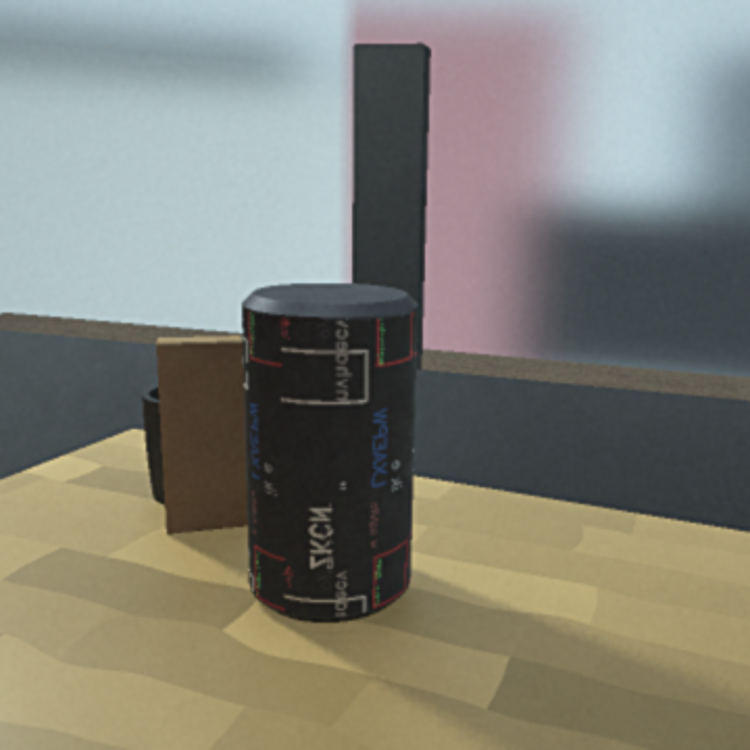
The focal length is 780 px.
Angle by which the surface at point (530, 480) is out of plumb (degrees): 90
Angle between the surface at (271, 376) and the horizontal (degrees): 90
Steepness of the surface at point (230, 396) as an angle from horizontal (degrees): 90
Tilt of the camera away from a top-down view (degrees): 76
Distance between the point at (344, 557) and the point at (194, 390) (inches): 5
